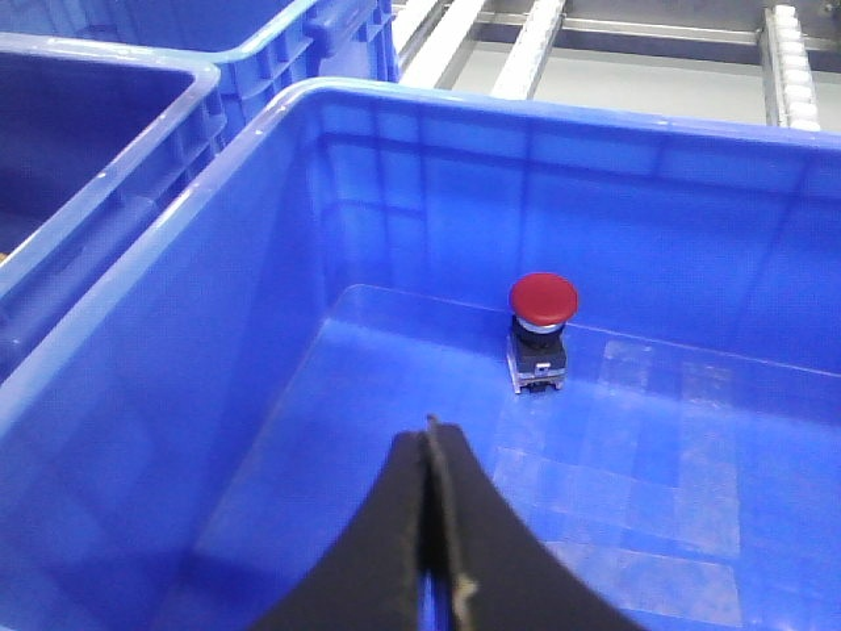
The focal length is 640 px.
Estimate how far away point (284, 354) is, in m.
0.393
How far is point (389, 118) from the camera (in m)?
0.361
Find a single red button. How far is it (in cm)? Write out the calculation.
Pixel: (544, 300)
Edge pixels: (510, 299), (578, 299)
Size in the image = 578 - 510 = 68 px
True size ≈ 3.7 cm
Depth = focal length × true size / size in the image = 640 × 3.7 / 68 = 34.8 cm
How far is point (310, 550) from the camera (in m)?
0.332
